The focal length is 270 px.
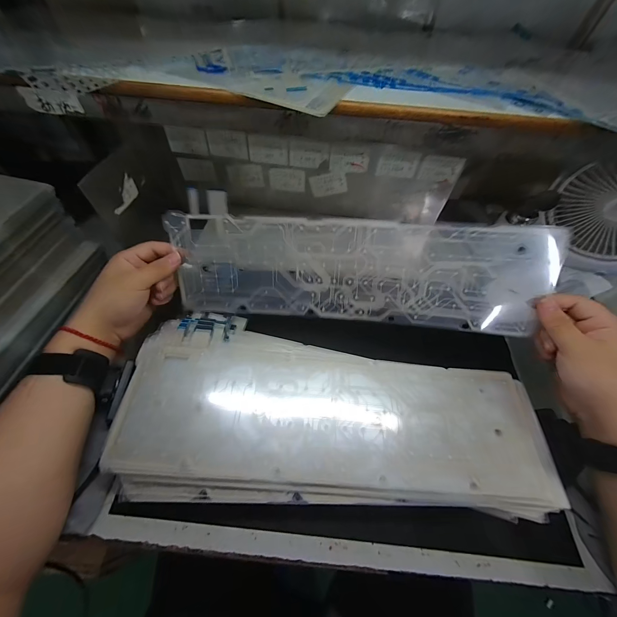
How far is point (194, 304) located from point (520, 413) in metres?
0.409

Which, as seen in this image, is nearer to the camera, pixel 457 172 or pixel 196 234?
pixel 196 234

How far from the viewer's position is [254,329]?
37.9cm

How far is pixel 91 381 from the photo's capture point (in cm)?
29.5

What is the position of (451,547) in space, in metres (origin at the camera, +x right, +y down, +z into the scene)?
(0.145, 0.243, 0.280)

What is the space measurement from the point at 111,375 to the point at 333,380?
0.257 metres

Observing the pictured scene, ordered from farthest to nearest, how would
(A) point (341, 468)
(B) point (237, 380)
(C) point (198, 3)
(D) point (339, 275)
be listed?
(C) point (198, 3) → (D) point (339, 275) → (B) point (237, 380) → (A) point (341, 468)

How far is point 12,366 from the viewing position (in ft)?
1.065

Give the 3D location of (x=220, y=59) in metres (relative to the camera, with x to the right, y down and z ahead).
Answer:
(-0.096, -0.270, 0.298)

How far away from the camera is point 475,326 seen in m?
0.326

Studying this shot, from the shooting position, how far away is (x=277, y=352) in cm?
33.1

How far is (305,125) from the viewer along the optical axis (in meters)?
0.290

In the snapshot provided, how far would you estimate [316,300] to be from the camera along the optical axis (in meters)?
0.351

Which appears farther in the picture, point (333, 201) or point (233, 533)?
point (333, 201)

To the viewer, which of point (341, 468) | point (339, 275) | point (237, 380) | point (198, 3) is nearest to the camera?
point (341, 468)

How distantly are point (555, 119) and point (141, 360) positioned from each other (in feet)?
1.612

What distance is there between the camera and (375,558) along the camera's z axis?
270 millimetres

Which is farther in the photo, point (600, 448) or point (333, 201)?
point (333, 201)

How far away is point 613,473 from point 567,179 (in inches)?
16.61

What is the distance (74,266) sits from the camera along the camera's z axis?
0.397m

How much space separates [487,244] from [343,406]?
0.235 metres

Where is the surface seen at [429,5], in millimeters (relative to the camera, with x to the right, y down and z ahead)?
(181, -454, 412)

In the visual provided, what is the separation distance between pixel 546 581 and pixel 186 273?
0.501 m
